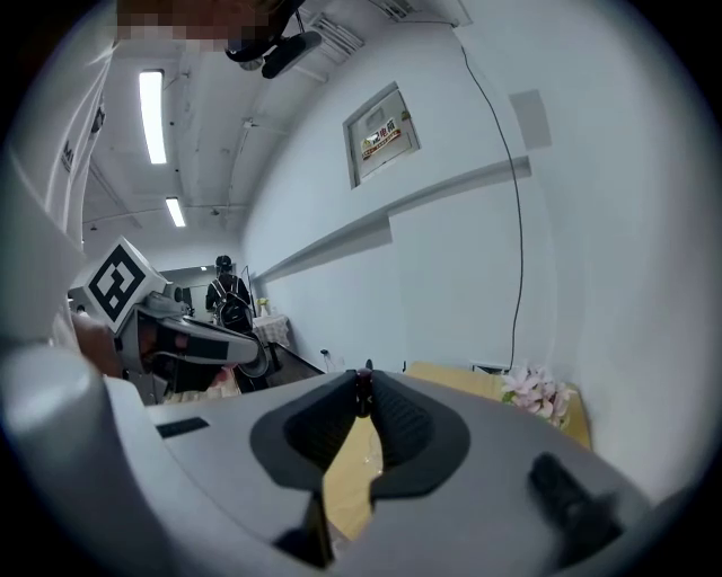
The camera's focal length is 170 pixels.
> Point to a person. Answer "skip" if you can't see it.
(228, 296)
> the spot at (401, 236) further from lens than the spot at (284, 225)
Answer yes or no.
No.
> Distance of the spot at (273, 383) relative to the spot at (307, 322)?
0.97 m.
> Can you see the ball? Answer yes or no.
No.
